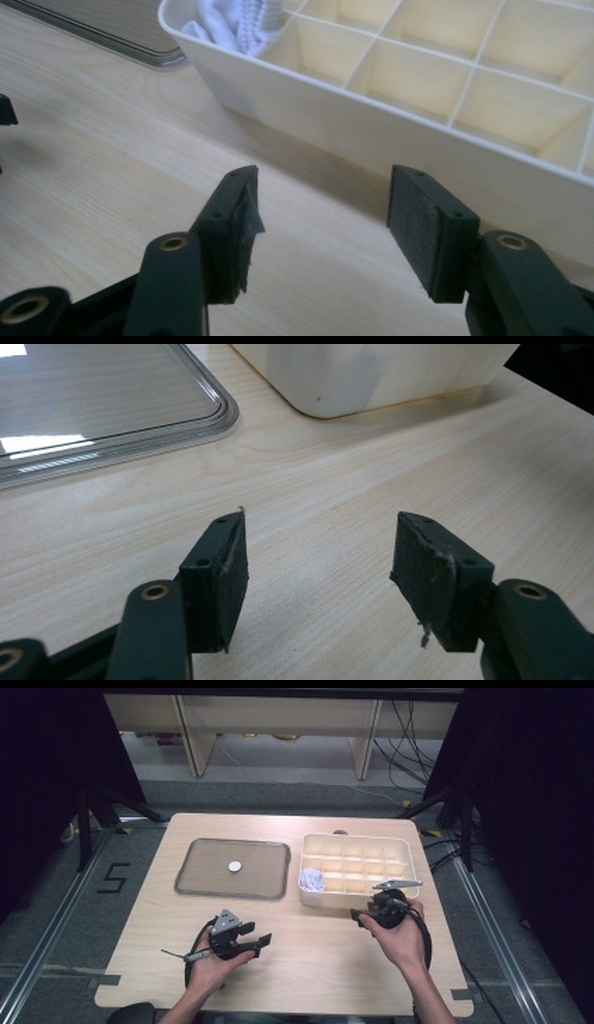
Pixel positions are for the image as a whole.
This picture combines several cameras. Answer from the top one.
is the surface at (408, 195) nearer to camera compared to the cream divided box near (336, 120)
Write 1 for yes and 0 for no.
1
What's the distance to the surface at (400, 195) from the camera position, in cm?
The distance between the lens and the surface at (400, 195) is 9.3 cm.
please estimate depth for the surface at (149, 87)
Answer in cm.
The surface at (149, 87) appears at a camera distance of 25.7 cm.
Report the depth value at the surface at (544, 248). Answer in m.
The distance from the camera to the surface at (544, 248) is 0.161 m.
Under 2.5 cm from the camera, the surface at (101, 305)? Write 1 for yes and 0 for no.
0
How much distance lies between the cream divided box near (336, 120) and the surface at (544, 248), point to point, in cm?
From the cream divided box near (336, 120) to the surface at (544, 248) it is 13.1 cm.
